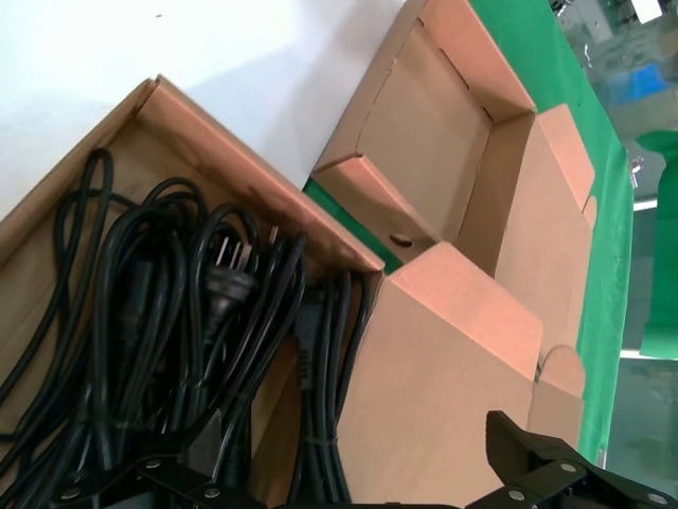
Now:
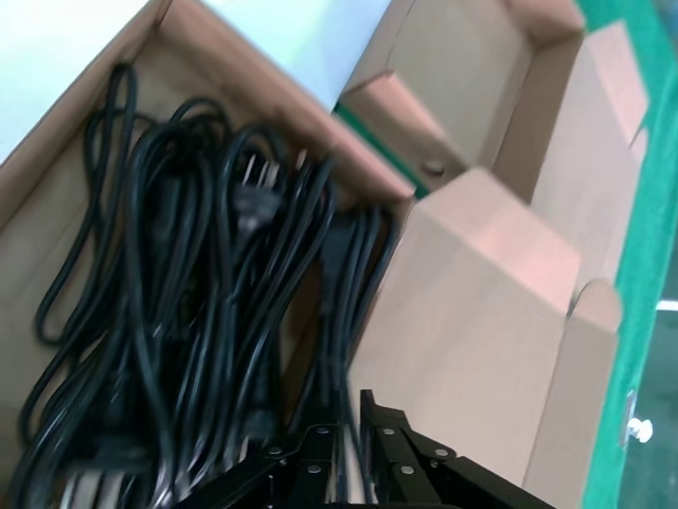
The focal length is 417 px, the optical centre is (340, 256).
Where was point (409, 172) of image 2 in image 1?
[379, 245]
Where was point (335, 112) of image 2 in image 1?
[307, 188]
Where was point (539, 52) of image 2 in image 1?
[496, 128]
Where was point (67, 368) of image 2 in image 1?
[18, 465]
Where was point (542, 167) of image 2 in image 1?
[504, 236]
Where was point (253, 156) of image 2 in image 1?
[227, 237]
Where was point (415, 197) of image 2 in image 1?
[386, 271]
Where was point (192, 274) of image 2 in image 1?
[161, 357]
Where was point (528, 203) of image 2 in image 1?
[491, 273]
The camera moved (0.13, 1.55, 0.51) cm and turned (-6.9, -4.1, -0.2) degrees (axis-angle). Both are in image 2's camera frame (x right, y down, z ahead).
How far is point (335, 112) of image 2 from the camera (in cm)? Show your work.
In image 1: (307, 188)
Lens distortion: small
With the camera's turn undone = (307, 188) rotated by (6.9, 4.1, 0.2) degrees = (337, 135)
Disparity in y = 135 - 112 = 23 px
Pixels from centre = 135 - 256 = -121 px
Depth = (focal length * move down - pixels from centre * move ahead) / disparity = (417 * 1.55 - (-121) * 0.51) / 23 = (646.35 - (-61.71)) / 23 = 708.06 / 23 = 30.8 cm
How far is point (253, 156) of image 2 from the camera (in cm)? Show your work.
In image 1: (227, 237)
Lens distortion: small
With the camera's turn undone = (227, 237) rotated by (6.9, 4.1, 0.2) degrees = (257, 187)
Disparity in y = 187 - 156 = 31 px
Pixels from centre = 187 - 256 = -69 px
Depth = (focal length * move down - pixels from centre * move ahead) / disparity = (417 * 1.55 - (-69) * 0.51) / 31 = (646.35 - (-35.19)) / 31 = 681.54 / 31 = 22.0 cm
